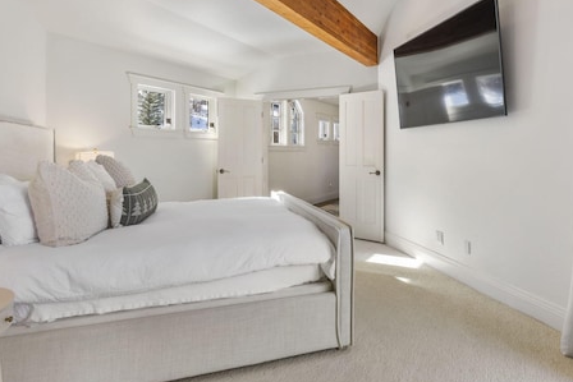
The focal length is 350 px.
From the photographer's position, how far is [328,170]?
7.76m

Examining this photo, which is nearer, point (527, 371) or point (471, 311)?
point (527, 371)

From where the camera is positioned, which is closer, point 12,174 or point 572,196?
point 572,196

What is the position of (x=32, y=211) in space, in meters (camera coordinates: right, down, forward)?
(-1.24, 0.09, 1.97)

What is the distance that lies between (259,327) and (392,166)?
2748 millimetres

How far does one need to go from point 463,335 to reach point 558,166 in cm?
122

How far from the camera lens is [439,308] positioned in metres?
2.48

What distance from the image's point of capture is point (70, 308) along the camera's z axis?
179 cm

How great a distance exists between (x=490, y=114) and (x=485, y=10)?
2.50ft

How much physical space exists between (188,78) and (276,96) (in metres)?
1.26

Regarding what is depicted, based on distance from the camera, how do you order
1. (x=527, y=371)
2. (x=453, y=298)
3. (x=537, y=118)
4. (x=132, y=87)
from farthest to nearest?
(x=132, y=87), (x=453, y=298), (x=537, y=118), (x=527, y=371)

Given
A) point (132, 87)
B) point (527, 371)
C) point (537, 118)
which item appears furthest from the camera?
point (132, 87)

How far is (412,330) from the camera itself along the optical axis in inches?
87.3

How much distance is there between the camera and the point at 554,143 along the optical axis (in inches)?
80.1

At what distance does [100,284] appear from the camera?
69.7 inches

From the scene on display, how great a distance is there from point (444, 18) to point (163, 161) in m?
3.82

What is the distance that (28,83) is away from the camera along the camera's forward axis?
3267 millimetres

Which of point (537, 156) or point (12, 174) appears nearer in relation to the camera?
point (537, 156)

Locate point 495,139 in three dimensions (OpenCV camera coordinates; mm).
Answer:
(1609, -390, 2488)

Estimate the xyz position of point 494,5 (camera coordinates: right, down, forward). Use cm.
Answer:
(148, -132, 223)

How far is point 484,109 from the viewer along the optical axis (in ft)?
8.18

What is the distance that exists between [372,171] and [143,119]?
3.04m

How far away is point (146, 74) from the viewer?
15.4 ft
